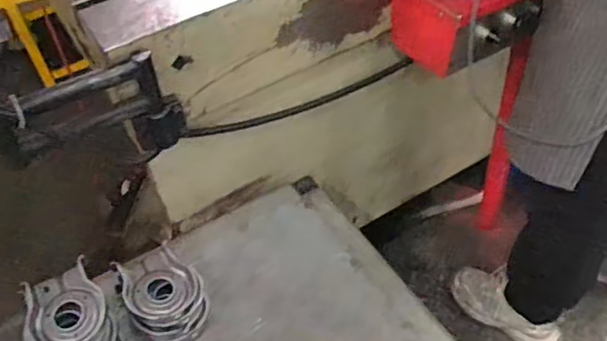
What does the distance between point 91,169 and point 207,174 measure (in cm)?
23.3

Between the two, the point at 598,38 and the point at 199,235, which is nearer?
the point at 598,38

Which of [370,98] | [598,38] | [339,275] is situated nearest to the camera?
[598,38]

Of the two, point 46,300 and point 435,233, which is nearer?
point 46,300

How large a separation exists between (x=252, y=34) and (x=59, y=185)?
0.347 metres

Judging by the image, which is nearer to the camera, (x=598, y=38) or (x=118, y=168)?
(x=598, y=38)

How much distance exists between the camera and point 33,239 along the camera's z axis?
2.769 ft

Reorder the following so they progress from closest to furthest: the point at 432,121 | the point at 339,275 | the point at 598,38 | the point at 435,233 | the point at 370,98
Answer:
the point at 598,38 → the point at 339,275 → the point at 370,98 → the point at 432,121 → the point at 435,233

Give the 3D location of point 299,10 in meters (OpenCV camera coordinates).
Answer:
(-0.006, -0.236, 0.852)

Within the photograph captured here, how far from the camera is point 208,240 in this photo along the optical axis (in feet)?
3.098

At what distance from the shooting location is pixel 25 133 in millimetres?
703

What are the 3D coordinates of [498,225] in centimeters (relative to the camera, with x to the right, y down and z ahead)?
(47.9, 13.5, 140.0)

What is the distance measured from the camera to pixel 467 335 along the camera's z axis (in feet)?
4.240

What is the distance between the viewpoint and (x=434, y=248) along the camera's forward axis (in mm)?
1443

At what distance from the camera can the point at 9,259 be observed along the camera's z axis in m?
0.843

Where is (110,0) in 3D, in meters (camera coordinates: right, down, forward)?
(-0.272, -0.239, 0.807)

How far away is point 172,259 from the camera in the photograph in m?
0.899

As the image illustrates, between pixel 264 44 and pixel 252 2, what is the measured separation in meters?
0.064

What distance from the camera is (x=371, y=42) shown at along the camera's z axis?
1004 millimetres

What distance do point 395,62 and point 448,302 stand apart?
0.638 metres

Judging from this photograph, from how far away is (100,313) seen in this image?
76.7cm

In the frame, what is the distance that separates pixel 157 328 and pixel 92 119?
0.304m

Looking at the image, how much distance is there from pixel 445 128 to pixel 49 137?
90.2cm
